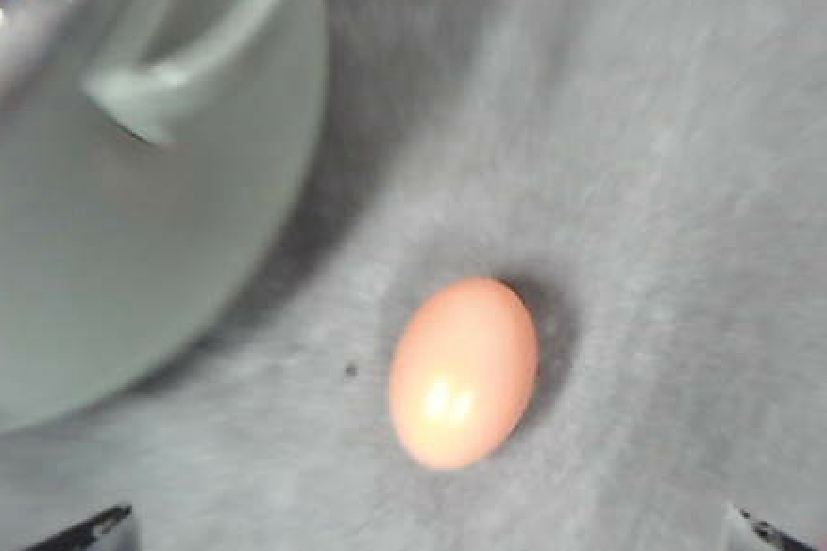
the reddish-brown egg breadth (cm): 4.4
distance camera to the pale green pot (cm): 21.2
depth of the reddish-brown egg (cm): 24.2
